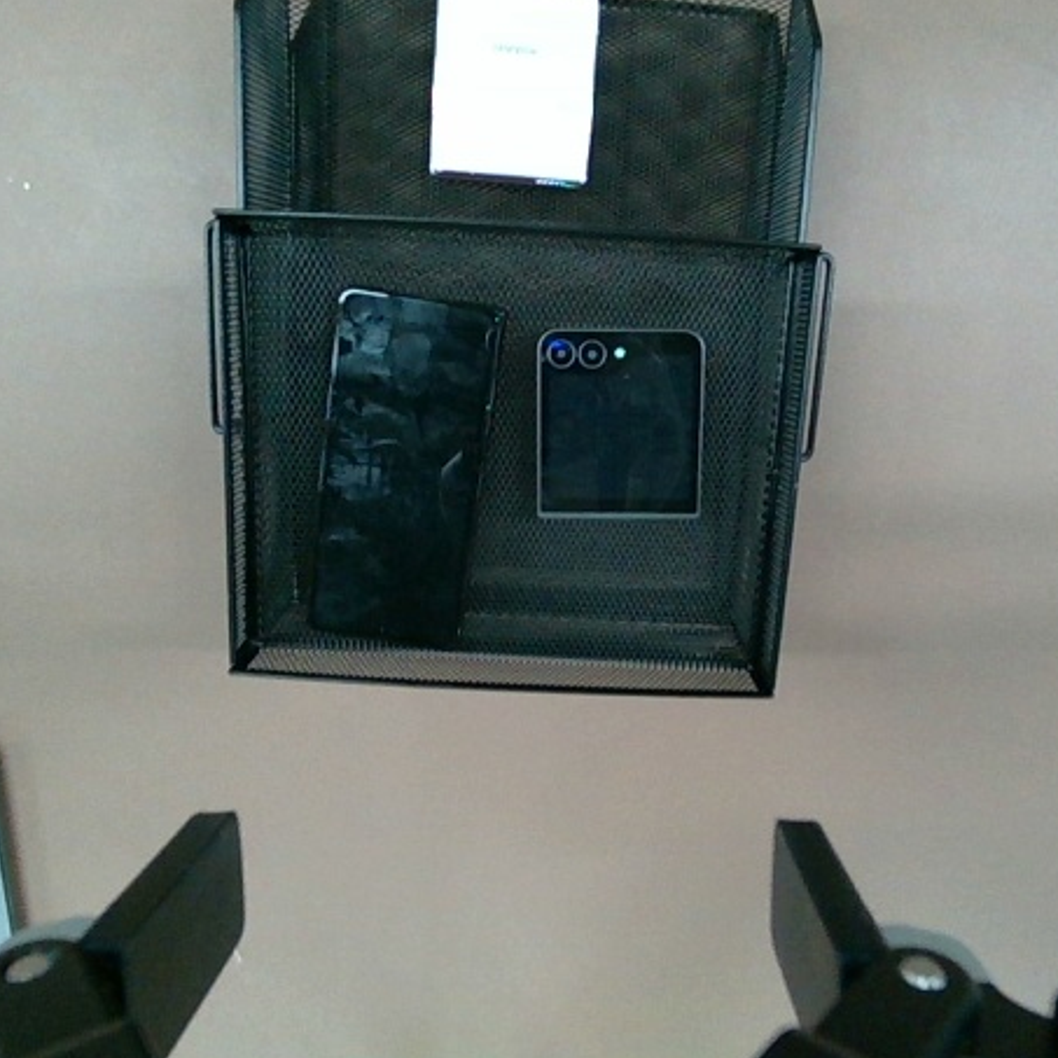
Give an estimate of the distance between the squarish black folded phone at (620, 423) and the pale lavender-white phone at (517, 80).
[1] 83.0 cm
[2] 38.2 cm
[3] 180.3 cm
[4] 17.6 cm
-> 4
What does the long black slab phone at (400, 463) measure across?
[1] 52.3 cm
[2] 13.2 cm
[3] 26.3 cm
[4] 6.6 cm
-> 4
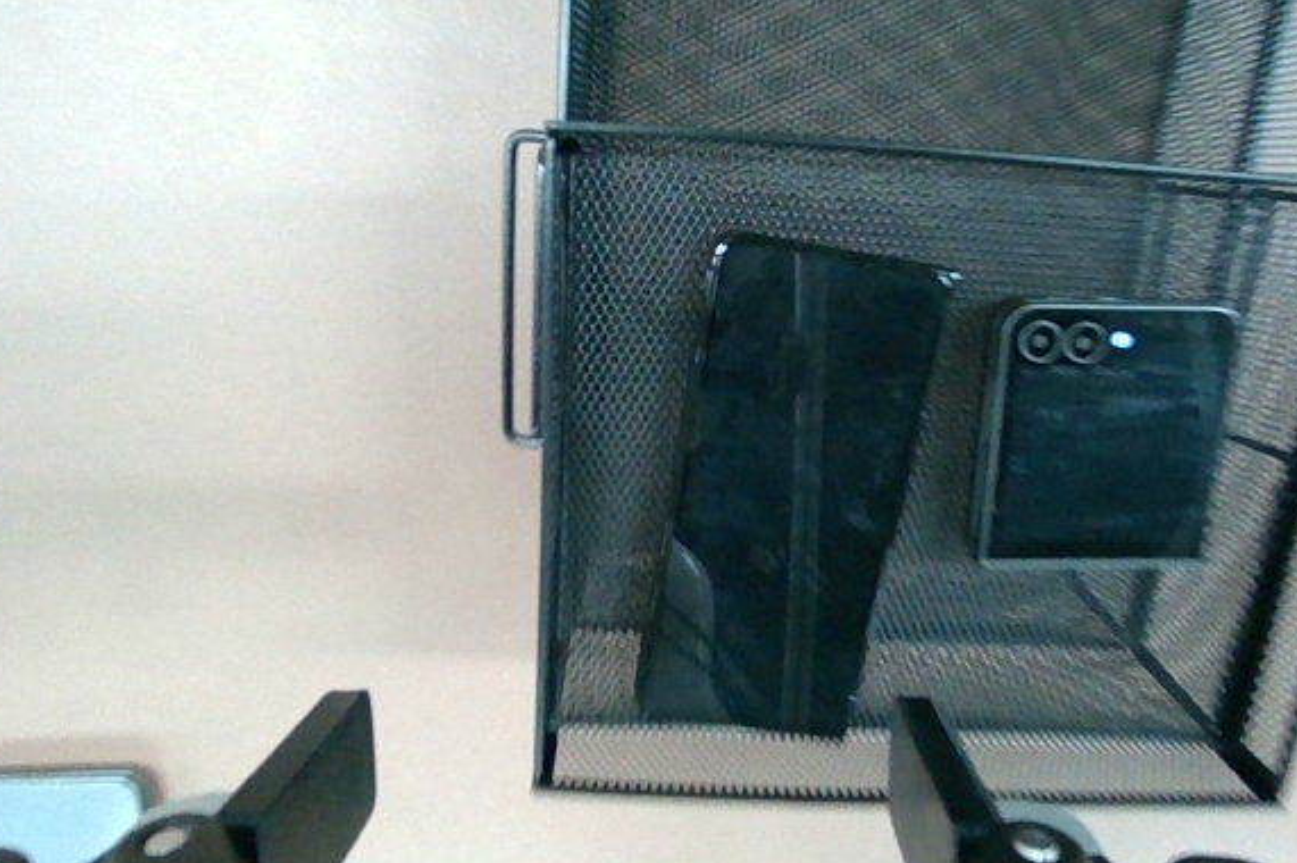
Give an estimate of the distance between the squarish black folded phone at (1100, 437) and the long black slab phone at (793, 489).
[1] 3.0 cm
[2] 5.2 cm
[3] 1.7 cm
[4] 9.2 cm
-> 4
